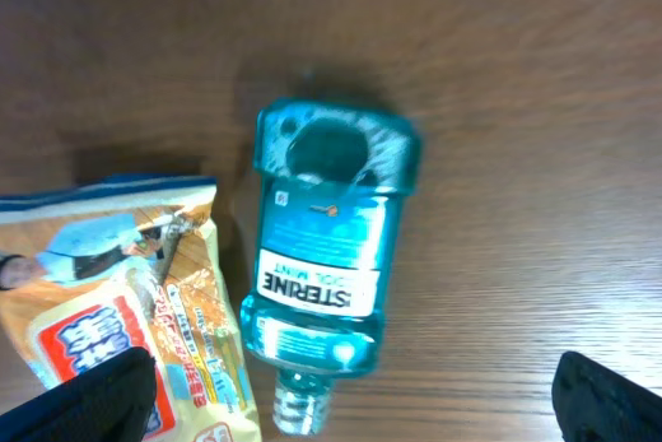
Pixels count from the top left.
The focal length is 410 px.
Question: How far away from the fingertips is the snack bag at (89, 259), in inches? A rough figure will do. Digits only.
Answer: 6

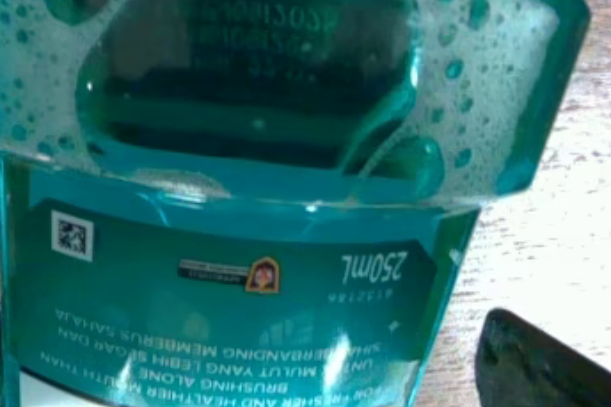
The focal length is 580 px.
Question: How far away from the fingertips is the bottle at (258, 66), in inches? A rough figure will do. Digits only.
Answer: 2

